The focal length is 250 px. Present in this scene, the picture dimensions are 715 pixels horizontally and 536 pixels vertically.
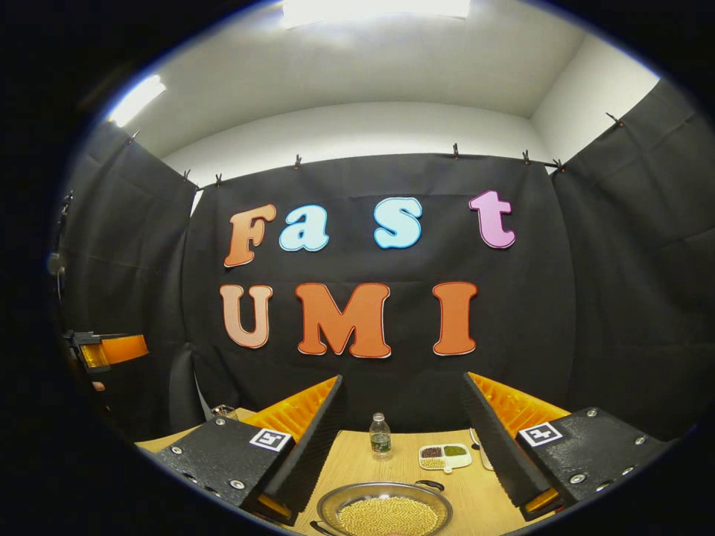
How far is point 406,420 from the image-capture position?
0.695 metres

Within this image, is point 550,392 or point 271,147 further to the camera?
point 271,147

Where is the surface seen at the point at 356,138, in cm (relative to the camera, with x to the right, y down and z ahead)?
(-7.1, -143.4, 201.1)

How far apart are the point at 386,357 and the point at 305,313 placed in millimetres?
340

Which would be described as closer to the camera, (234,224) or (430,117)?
(234,224)

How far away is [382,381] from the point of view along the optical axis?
2.461 ft

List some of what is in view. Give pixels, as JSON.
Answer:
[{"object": "small water bottle", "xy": [380, 434]}, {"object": "wooden table", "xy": [369, 465]}, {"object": "white divided dish", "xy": [445, 455]}, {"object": "pot", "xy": [385, 512]}]

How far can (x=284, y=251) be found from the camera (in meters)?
0.932

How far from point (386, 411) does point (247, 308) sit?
0.704 metres

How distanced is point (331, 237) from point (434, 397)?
0.783 meters

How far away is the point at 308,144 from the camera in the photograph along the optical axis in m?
2.007

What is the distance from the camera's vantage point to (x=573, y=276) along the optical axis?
68.3 cm

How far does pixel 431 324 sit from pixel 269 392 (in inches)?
28.78

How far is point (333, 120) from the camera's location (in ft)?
6.858

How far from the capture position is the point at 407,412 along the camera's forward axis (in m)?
0.704

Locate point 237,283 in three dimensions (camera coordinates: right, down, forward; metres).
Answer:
(-0.514, 0.069, 0.923)

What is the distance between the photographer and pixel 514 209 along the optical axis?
80.5cm

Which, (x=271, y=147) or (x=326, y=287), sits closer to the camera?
(x=326, y=287)
